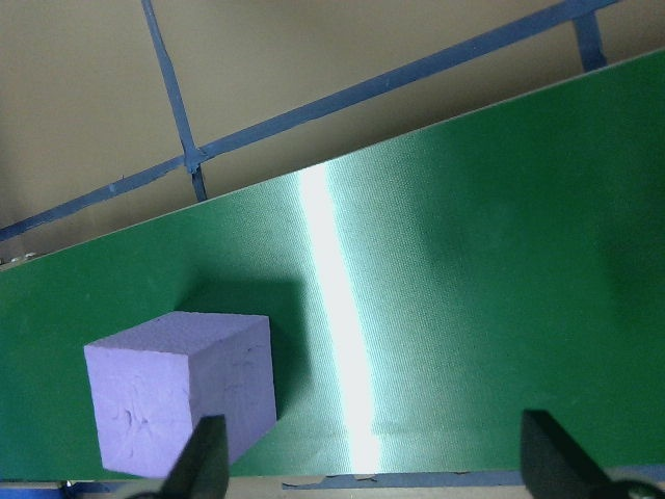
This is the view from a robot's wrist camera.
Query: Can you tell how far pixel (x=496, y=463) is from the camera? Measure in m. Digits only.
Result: 0.21
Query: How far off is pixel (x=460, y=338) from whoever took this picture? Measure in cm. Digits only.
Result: 21
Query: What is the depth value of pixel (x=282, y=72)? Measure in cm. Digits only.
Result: 30
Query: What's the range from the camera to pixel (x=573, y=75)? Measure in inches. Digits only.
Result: 9
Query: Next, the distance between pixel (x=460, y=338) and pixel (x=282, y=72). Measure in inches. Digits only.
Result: 8
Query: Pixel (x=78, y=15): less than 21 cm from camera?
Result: No
